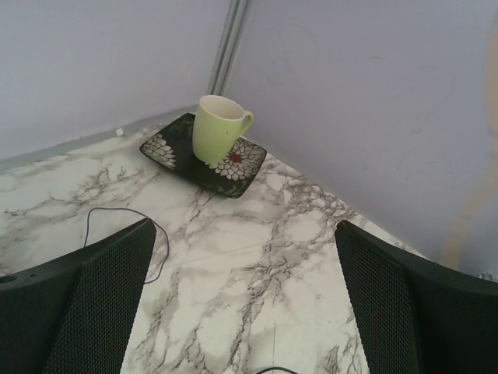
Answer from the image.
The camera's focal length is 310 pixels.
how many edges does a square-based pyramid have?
It has eight edges, four around the base and four rising to the apex.
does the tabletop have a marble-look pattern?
Yes, white with grey-brown veining.
How much jaw opening does the pale-green ceramic mug seen at column 218, row 128 require (centimetres)? Round it.
8 centimeters
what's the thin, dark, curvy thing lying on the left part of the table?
A thin cable or cord
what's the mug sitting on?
The mug is on a dark plate with a flower pattern.
